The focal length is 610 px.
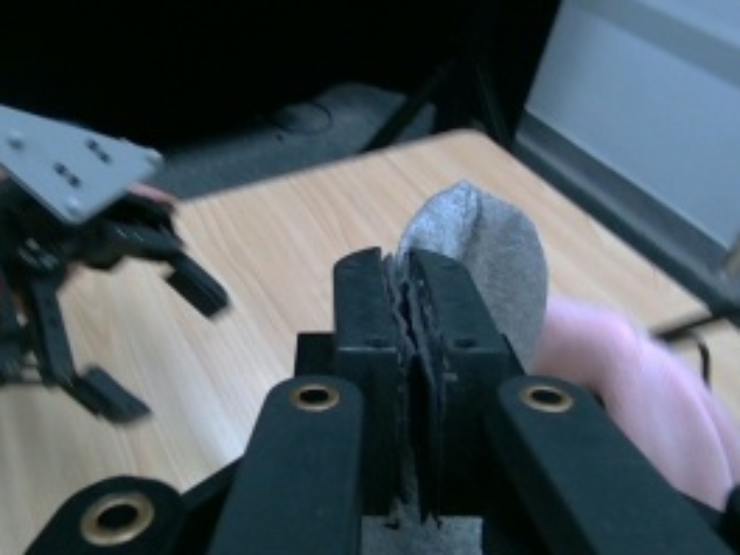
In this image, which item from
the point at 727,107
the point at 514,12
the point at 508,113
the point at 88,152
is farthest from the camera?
the point at 508,113

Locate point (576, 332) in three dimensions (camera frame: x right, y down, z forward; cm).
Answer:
(8.1, 2.1, 24.4)

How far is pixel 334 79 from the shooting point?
5.534ft

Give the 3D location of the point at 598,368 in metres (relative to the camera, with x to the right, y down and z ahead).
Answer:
(0.087, 0.035, 0.238)

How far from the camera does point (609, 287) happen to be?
1.833 ft

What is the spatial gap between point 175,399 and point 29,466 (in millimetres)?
98

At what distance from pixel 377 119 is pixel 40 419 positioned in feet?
4.977

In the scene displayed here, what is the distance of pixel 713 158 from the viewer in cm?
143.6

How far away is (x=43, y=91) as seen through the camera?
1.252 metres

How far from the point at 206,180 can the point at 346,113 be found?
1.650 ft

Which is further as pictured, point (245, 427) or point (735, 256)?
point (735, 256)

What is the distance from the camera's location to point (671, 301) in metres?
0.553

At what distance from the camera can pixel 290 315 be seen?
0.493 metres

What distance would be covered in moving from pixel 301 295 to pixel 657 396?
12.73 inches

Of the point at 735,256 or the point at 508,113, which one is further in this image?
the point at 508,113

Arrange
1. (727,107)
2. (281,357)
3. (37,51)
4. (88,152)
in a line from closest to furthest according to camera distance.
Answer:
(88,152)
(281,357)
(37,51)
(727,107)

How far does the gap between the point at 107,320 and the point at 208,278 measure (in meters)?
0.170

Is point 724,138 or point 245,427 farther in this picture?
point 724,138

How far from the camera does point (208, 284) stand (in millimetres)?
345

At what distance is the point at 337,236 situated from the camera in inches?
22.35

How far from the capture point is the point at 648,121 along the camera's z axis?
154.4cm

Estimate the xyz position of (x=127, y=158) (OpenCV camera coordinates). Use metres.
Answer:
(-0.110, -0.054, 0.270)

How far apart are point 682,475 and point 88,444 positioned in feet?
1.127
